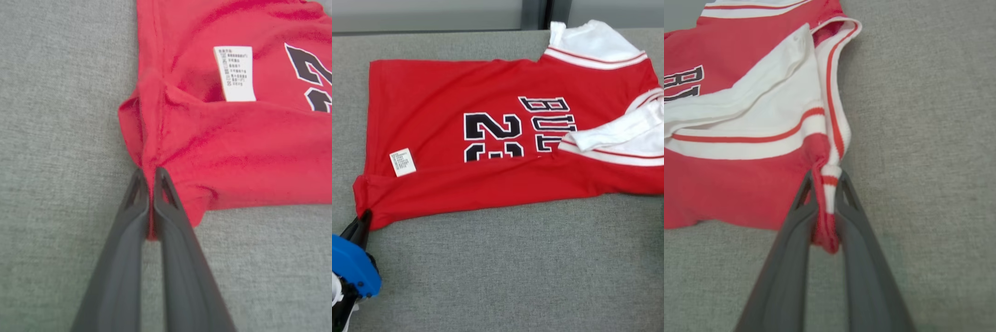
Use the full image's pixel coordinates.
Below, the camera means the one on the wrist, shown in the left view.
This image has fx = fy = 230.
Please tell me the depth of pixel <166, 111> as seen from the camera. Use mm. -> 129mm
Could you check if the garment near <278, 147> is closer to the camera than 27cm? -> yes
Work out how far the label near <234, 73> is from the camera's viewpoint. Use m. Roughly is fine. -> 0.14m
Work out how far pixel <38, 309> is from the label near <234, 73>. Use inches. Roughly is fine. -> 6in
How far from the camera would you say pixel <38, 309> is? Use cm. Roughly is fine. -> 9cm
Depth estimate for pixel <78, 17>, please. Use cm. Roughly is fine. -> 14cm
